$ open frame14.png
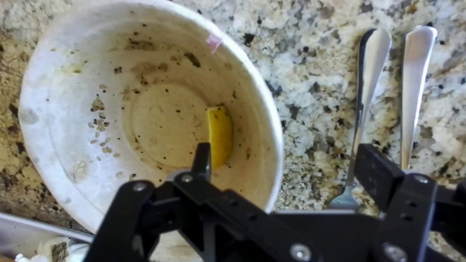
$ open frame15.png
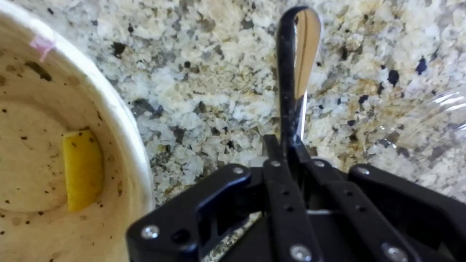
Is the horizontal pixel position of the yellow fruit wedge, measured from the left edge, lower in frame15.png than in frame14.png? Yes.
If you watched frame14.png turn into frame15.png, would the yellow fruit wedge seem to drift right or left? Left.
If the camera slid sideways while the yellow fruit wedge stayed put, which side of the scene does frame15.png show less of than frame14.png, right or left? Left.
